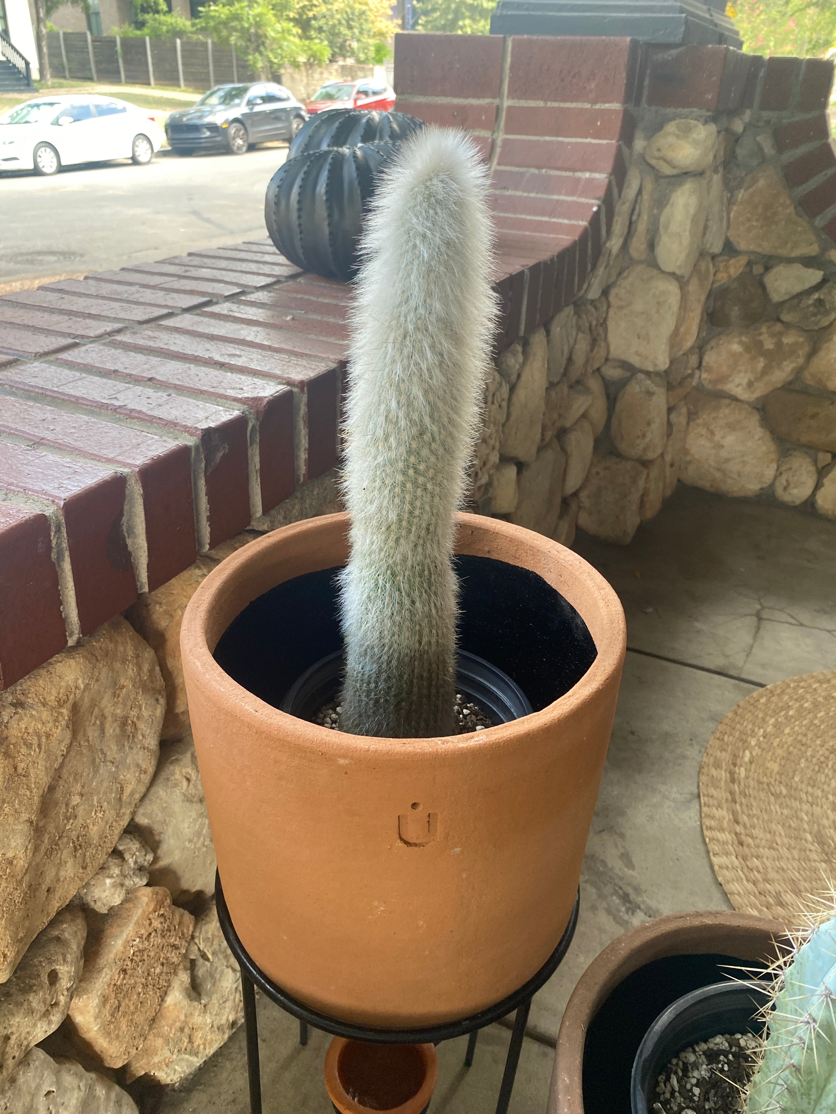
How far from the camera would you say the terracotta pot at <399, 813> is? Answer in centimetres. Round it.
57 cm.

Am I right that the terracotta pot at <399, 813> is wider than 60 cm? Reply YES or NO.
NO.

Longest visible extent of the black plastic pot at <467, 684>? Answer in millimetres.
182 mm.

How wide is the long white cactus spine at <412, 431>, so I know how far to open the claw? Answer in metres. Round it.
0.08 m.

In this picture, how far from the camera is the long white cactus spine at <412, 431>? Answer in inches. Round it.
25 in.

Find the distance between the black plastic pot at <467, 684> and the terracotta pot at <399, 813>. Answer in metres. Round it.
0.26 m.

